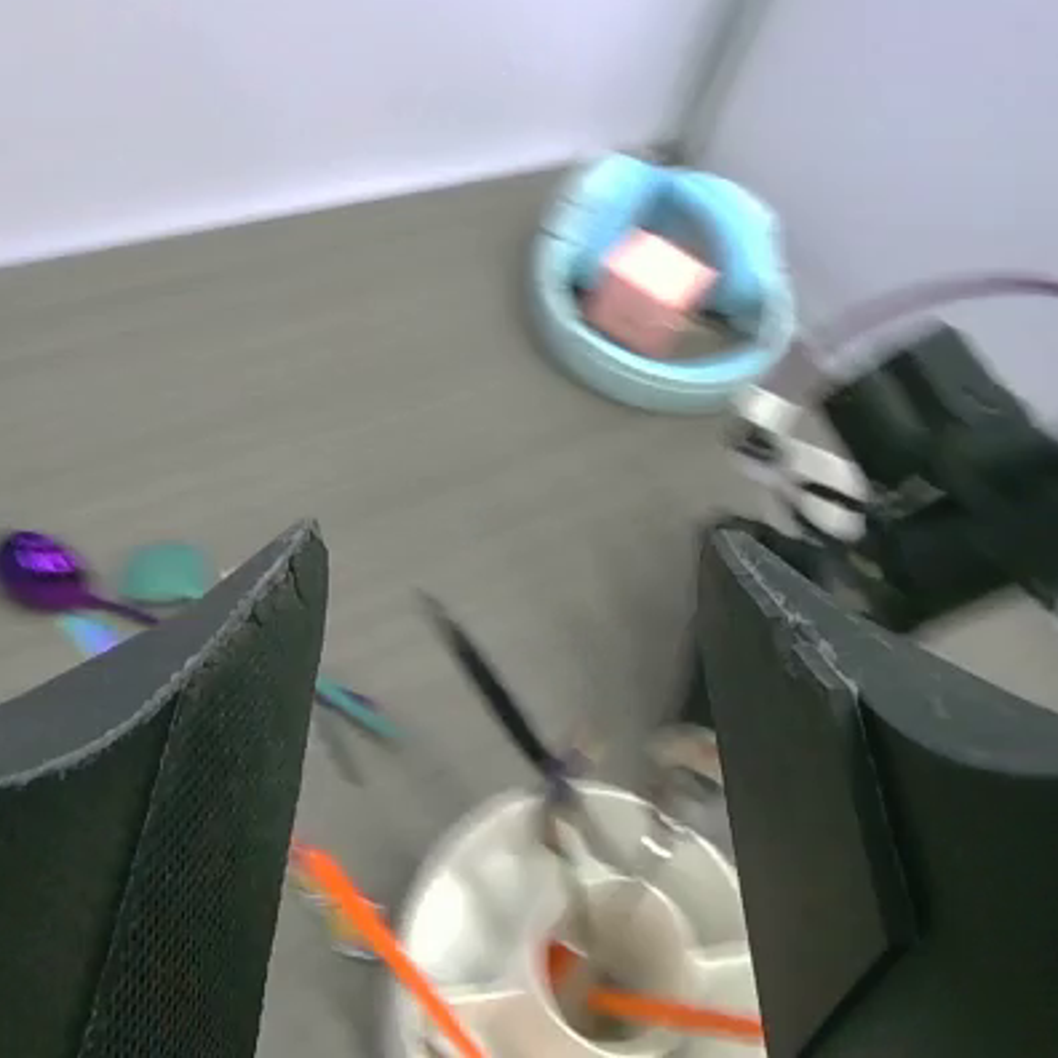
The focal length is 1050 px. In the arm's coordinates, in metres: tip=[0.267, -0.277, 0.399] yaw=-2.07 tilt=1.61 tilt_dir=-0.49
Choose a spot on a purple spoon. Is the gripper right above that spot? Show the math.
Purple spoon: pixel (38, 570)
Going straight down, the gripper lands: below the picture
Error right in the picture ≈ -0.165 m
Error up in the picture ≈ 0.208 m
Picture right, in the arm's axes = (cos(yaw), sin(yaw)) = (cos(-2.07), sin(-2.07)) = (-0.479, -0.878)
Picture up, in the arm's axes = (-sin(yaw), cos(yaw)) = (0.878, -0.479)
Move = error right × picture right + error up × picture up = -0.165 × (-0.479, -0.878) + 0.208 × (0.878, -0.479) = (0.262, 0.045) m
New position = tip + move = (0.267, -0.277) + (0.262, 0.045) = (0.529, -0.232) m
Length of the move = √(0.262² + 0.045²) = 0.266 m
Lined up (within 0.02 m)? 0.266 ≥ 0.02, so no
